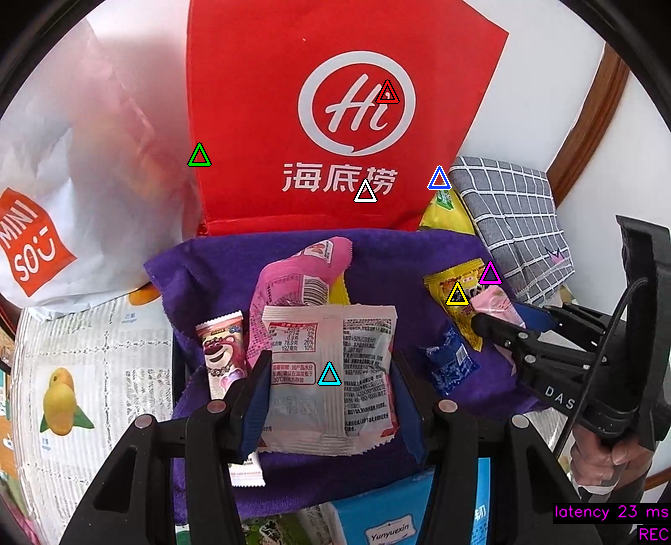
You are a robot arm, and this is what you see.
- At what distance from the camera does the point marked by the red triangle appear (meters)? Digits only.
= 0.133
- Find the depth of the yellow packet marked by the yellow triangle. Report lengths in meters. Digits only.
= 0.225
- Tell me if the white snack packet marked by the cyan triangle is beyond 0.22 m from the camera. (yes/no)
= No.
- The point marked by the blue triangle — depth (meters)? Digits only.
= 0.215
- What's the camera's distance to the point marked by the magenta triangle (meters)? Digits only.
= 0.262
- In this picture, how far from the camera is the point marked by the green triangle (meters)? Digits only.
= 0.142
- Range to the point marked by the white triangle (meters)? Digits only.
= 0.209
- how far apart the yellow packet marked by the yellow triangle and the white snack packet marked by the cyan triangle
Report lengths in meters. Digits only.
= 0.174
